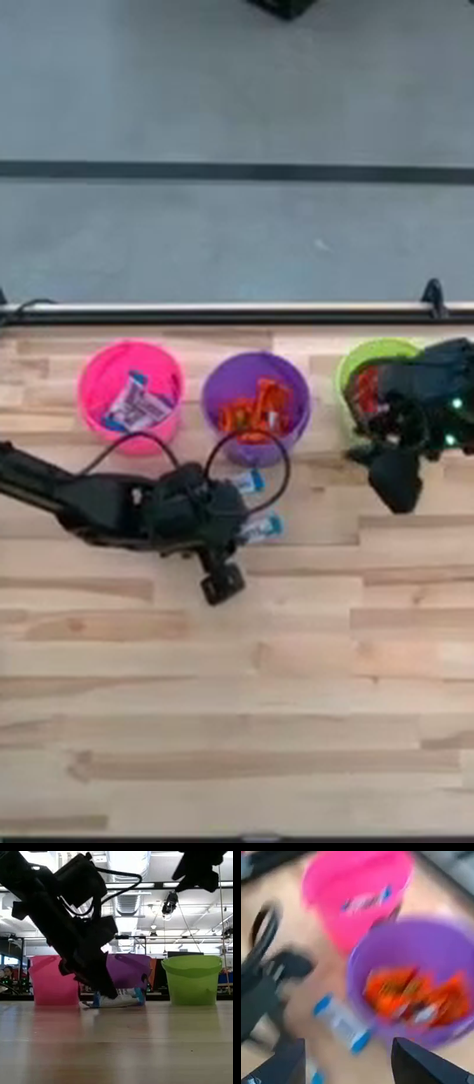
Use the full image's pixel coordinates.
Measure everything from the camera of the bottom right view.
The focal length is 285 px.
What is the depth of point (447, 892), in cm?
48.0
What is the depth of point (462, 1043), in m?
0.358
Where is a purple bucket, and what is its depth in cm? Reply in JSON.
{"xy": [422, 980], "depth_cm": 36.9}
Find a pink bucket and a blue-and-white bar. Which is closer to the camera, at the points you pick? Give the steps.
Pink bucket: at (357, 891), depth ≈ 46.5 cm
Blue-and-white bar: at (341, 1025), depth ≈ 39.2 cm
Compare the depths: 39.2 < 46.5
Closer: blue-and-white bar
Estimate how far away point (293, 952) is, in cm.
33.4
